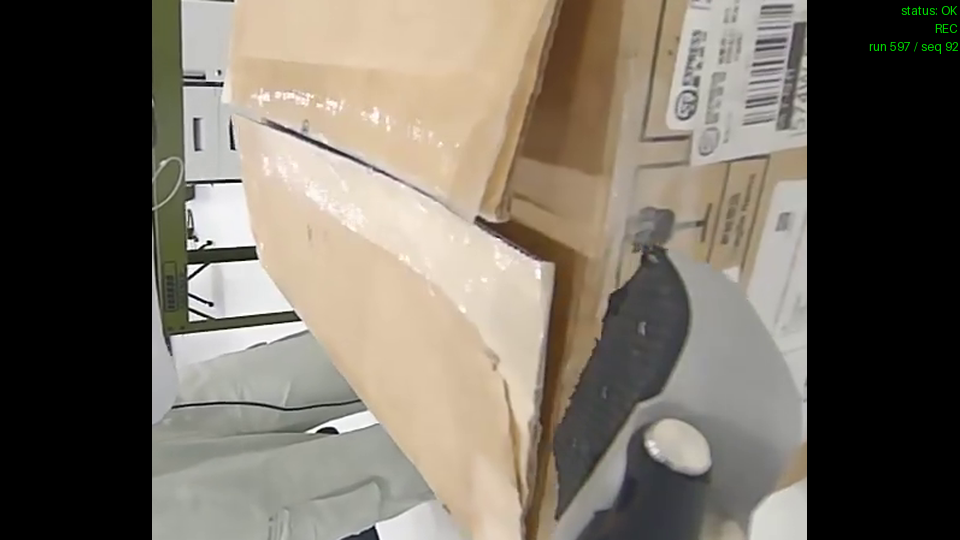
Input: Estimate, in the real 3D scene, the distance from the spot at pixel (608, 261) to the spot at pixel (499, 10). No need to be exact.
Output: 7 cm.
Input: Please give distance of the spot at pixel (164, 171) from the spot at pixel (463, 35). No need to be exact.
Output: 91 cm.
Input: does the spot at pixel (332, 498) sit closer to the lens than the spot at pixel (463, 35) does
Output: Nope.
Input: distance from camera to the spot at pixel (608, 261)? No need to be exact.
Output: 14 cm.
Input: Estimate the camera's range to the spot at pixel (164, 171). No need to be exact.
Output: 88 cm.
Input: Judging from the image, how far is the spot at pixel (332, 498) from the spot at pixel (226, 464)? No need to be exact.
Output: 18 cm.
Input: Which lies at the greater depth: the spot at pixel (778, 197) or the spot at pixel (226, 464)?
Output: The spot at pixel (226, 464).
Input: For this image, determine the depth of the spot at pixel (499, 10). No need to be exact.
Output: 14 cm.
